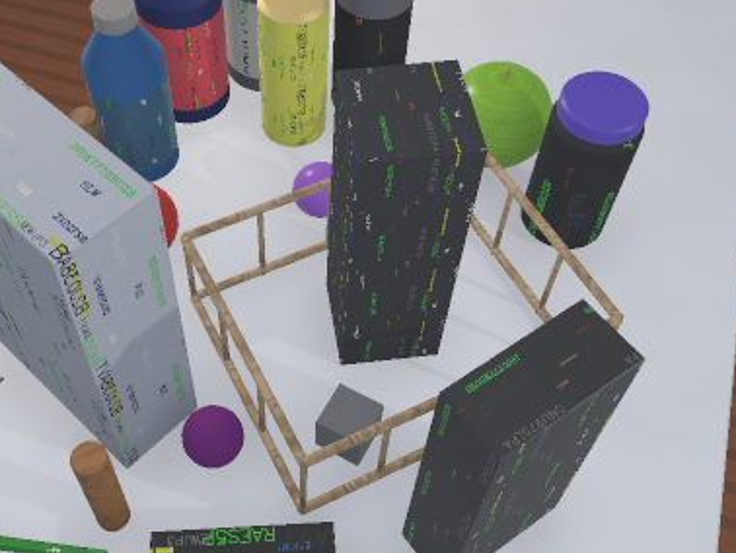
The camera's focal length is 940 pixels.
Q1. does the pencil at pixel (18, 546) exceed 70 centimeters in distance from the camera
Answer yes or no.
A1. No.

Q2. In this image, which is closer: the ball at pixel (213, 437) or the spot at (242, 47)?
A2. The ball at pixel (213, 437).

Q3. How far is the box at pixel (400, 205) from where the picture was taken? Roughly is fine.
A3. 51 centimeters.

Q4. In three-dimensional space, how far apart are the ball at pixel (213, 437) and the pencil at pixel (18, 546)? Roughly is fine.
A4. 13 centimeters.

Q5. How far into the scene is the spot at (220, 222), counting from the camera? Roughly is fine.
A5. 62 centimeters.

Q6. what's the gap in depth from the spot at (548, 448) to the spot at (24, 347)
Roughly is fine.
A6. 13 centimeters.

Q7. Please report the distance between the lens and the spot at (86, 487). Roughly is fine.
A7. 51 centimeters.

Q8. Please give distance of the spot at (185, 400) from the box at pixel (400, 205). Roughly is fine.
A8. 20 centimeters.

